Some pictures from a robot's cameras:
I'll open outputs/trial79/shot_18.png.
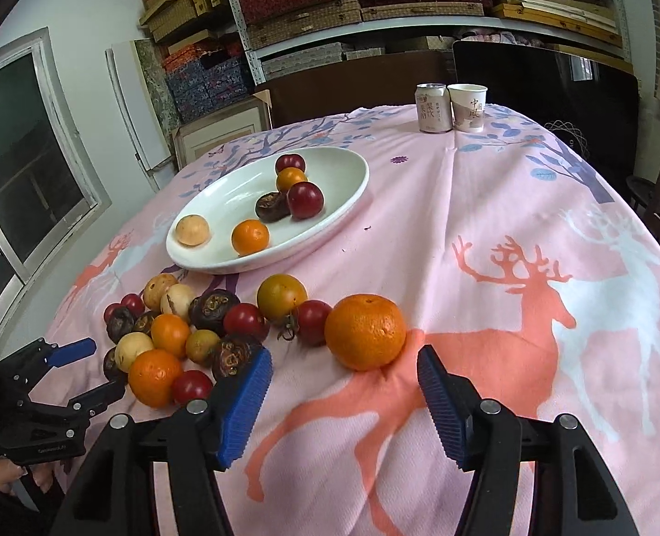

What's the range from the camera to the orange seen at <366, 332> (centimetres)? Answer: Approximately 14.9 cm.
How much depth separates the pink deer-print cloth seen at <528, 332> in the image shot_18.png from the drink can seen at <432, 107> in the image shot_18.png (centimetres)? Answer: Approximately 27.3 cm.
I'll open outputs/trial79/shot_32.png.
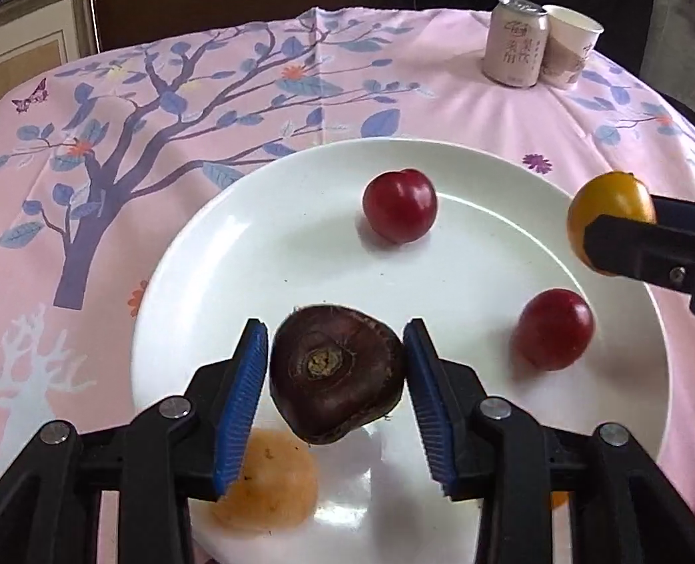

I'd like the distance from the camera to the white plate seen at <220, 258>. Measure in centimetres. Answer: I'd say 20.2 cm.
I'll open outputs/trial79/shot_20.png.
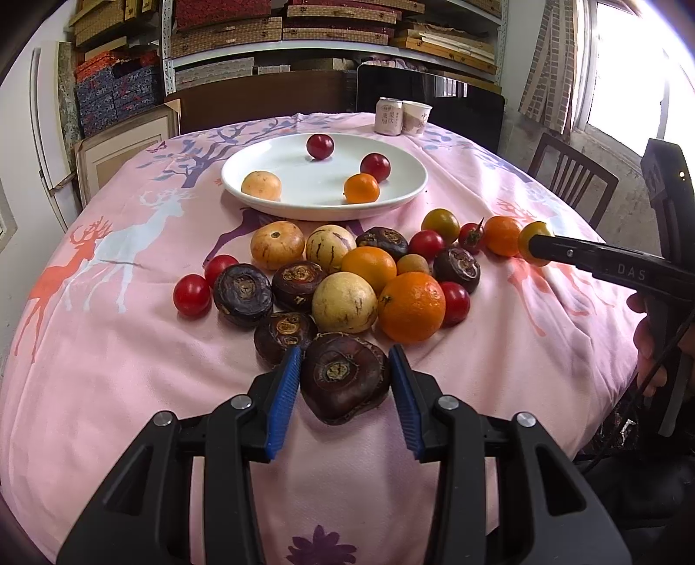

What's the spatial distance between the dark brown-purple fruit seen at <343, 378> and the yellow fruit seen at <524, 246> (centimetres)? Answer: Approximately 18.1 cm.
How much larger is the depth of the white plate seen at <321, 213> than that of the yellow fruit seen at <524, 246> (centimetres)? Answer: 4.6 cm more distance.
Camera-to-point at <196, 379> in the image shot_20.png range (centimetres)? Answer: 13.8 cm, roughly.
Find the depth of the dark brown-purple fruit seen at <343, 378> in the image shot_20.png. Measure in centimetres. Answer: About 10.7 cm from the camera.
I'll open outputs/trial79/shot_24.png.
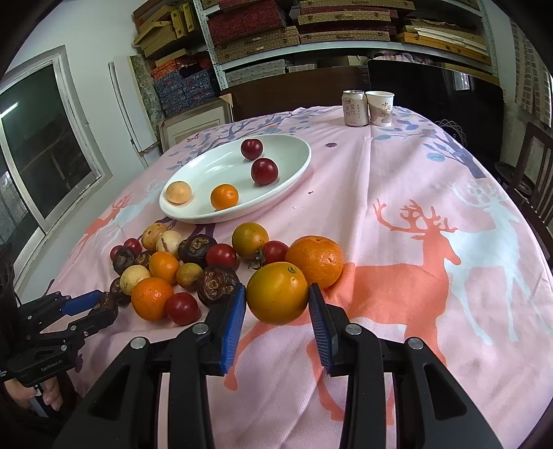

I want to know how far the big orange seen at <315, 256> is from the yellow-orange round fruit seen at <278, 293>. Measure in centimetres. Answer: Straight line: 5.5 cm.
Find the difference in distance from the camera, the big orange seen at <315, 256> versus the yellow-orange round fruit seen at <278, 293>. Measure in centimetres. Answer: 4.5 cm more distance.
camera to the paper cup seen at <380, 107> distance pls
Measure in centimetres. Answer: Approximately 39.1 cm.
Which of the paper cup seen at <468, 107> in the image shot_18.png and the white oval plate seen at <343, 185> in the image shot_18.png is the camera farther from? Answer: The paper cup is the more distant one.
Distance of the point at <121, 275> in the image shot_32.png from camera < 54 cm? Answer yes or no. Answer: yes
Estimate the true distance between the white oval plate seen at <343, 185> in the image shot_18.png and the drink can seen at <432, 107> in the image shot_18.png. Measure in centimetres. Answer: Roughly 26.1 cm.
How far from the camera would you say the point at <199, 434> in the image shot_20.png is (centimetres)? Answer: The camera is 6.4 cm from the point at <199, 434> in the image shot_20.png.
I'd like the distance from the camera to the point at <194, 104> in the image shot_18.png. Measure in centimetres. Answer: Its depth is about 135.5 cm.
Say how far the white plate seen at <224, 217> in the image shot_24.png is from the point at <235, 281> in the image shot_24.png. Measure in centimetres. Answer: 9.2 cm or so.
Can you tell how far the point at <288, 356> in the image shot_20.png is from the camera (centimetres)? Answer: I'd say 10.9 cm.
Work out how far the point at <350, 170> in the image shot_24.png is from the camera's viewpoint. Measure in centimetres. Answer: The depth is 29.8 cm.
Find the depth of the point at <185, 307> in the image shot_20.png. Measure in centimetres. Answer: 16.1 cm.
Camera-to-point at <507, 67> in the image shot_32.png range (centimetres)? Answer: About 36.5 cm from the camera.
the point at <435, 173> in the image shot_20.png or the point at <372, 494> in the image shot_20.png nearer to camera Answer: That would be the point at <372, 494> in the image shot_20.png.
